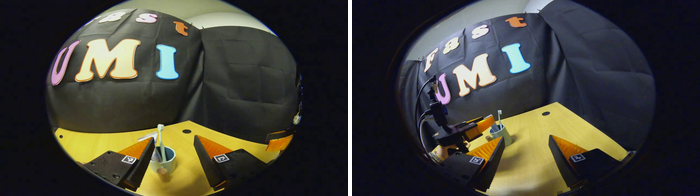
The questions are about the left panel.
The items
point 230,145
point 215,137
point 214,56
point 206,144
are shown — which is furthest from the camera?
point 214,56

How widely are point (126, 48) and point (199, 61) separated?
0.65 m

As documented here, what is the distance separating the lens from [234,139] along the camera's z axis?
31.1 centimetres

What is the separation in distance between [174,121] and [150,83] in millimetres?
346

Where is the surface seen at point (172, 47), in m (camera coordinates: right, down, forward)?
(-0.008, -0.451, 0.551)

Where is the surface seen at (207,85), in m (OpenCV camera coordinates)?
(0.315, -0.154, 0.766)

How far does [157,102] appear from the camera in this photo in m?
0.51

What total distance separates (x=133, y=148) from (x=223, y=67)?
826 millimetres

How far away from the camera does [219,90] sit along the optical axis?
68.6 centimetres

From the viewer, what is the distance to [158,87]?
50.6cm

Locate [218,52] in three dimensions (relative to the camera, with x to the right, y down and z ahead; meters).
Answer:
(0.414, -0.505, 0.631)

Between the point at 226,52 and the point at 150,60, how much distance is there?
25.94 inches

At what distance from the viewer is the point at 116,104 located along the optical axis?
0.37 metres

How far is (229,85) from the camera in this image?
2.019ft

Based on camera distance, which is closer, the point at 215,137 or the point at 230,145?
the point at 230,145

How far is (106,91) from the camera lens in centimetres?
33.3

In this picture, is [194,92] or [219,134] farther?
[194,92]

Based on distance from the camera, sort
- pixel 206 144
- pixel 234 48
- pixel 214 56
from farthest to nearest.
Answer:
pixel 214 56 > pixel 234 48 > pixel 206 144

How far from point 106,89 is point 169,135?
414 mm

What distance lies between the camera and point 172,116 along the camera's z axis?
58.8cm

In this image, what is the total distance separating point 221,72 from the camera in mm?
646

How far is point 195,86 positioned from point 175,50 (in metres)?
0.37

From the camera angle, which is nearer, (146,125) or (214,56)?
(146,125)
